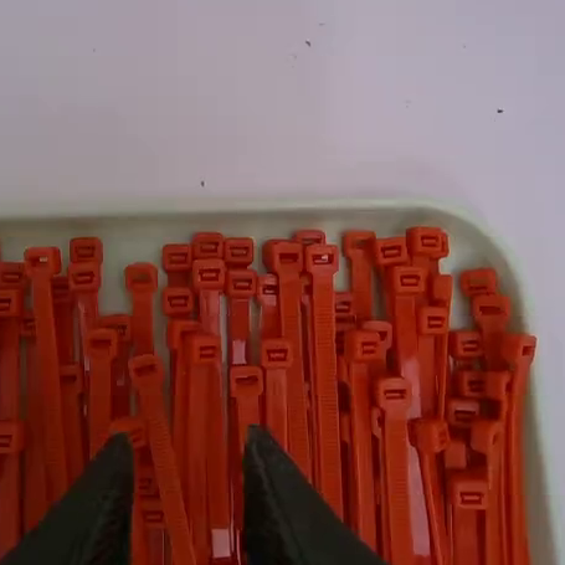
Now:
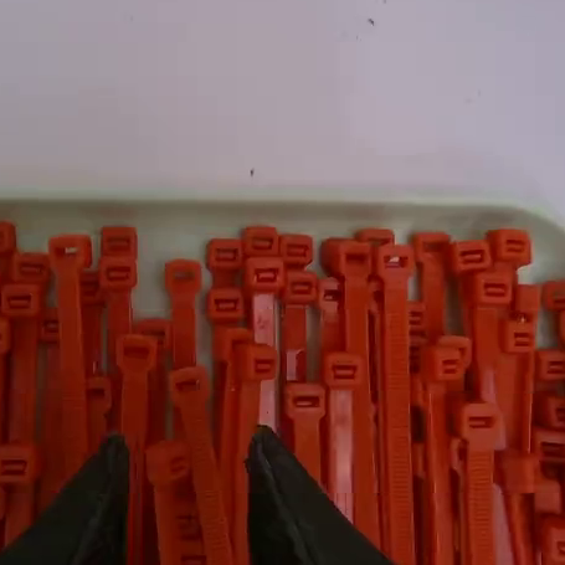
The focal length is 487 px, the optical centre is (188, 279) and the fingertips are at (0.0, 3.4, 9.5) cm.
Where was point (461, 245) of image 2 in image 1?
[382, 242]
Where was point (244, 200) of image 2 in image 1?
[191, 210]
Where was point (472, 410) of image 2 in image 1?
[387, 384]
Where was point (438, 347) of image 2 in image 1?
[361, 331]
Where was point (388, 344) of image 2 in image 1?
[316, 330]
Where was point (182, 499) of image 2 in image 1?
[143, 465]
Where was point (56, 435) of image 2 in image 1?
[37, 414]
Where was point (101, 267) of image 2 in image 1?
[69, 273]
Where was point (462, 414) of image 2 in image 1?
[379, 387]
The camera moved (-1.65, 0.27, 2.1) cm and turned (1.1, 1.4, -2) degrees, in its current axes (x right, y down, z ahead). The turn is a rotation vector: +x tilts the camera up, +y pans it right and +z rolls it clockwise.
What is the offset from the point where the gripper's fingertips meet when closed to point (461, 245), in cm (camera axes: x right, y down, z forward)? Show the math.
Match in image 1: (382, 242)
Lens distortion: small
With the camera's turn undone = (382, 242) rotated by (-1.1, -1.4, 2) degrees = (369, 258)
Parallax in x = 369 − 461 = -92 px
Pixels from centre = 369 − 188 = 181 px
Depth = (focal length × move right − pixels from centre × move ahead) / parallax = (487 × (-1.65) − 181 × 2.1) / (-92) = (-803.55 − 380.1) / (-92) = -1183.65 / (-92) = 12.9 cm
Right of the camera = (x − centre x) × depth / focal length = (461 − 188) × 12.9 / 487 = 7.2 cm
Down from the camera = (y − centre y) × depth / focal length = (245 − 279) × 12.9 / 487 = -0.9 cm
Offset = (right, down, depth) − fingertips = (7.2, -0.9, 12.9) − (0.0, 3.4, 9.5) = (7.2, -4.3, 3.4) cm
Between the fingers? no
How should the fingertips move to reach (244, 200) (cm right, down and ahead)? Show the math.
Match in image 1: (191, 210)
Lens distortion: small
With the camera's turn undone = (191, 210) rotated by (-1.1, -1.4, 2) degrees = (181, 219)
Parallax in x = 181 − 244 = -63 px
Pixels from centre = 181 − 188 = -7 px
Depth = (focal length × move right − pixels from centre × move ahead) / parallax = (487 × (-1.65) − (-7) × 2.1) / (-63) = (-803.55 − (-14.7)) / (-63) = -788.85 / (-63) = 12.5 cm
Right of the camera = (x − centre x) × depth / focal length = (244 − 188) × 12.5 / 487 = 1.4 cm
Down from the camera = (y − centre y) × depth / focal length = (200 − 279) × 12.5 / 487 = -2.0 cm
Offset = (right, down, depth) − fingertips = (1.4, -2.0, 12.5) − (0.0, 3.4, 9.5) = (1.4, -5.4, 3.0) cm
Between the fingers? no
